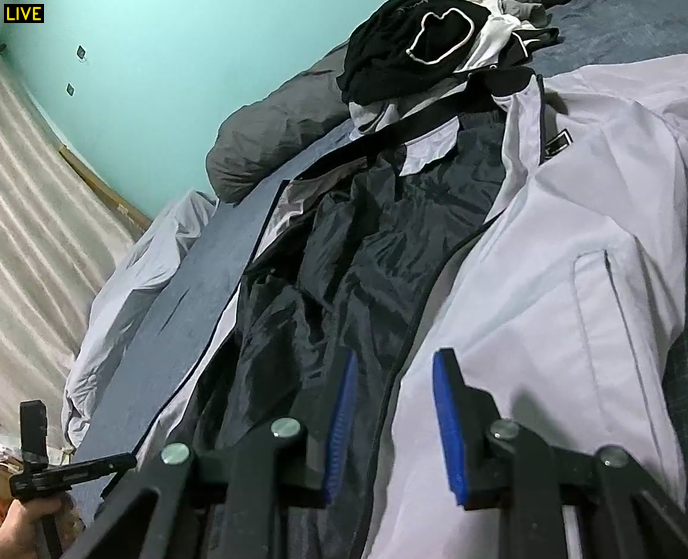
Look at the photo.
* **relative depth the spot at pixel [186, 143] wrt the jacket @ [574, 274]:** 137.9 centimetres
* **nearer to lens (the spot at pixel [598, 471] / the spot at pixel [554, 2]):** the spot at pixel [598, 471]
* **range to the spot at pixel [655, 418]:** 7.5 centimetres
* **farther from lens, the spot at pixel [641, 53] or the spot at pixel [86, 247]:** the spot at pixel [86, 247]
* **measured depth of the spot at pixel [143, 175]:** 173.2 centimetres
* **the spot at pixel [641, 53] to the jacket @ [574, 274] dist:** 39.4 centimetres
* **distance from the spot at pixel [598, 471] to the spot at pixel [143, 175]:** 211.7 centimetres
